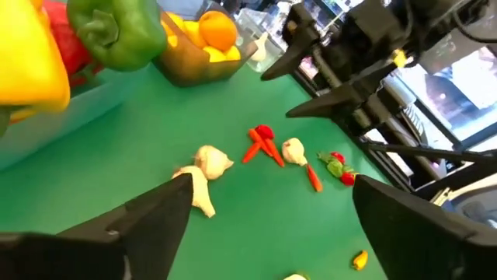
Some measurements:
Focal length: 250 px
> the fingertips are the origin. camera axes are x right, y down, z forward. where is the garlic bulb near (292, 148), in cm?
[6.4, -0.8, 33.8]
